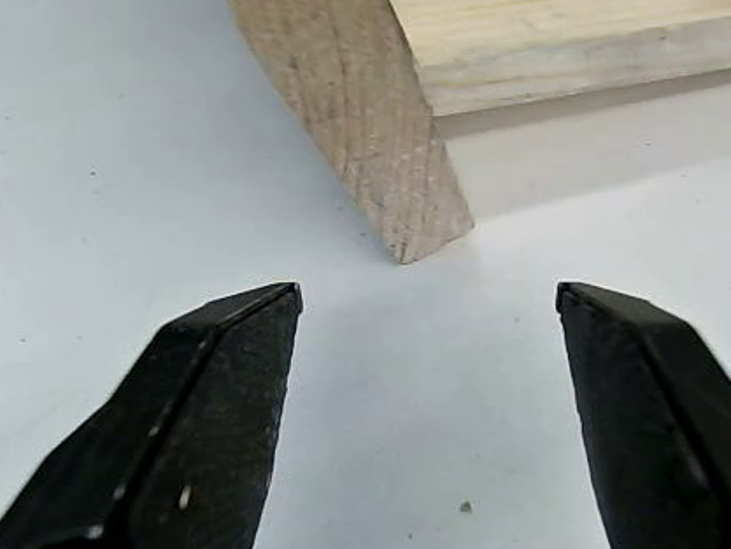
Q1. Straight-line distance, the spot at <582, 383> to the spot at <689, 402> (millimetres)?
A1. Approx. 31 millimetres.

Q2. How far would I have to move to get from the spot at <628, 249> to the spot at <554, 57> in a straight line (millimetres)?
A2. Approx. 57 millimetres.

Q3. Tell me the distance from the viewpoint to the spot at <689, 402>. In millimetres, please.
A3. Approx. 56 millimetres.

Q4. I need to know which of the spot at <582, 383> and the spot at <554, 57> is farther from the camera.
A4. The spot at <554, 57>.

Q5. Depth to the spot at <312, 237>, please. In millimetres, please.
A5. Approx. 159 millimetres.

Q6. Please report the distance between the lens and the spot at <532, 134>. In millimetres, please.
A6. Approx. 158 millimetres.

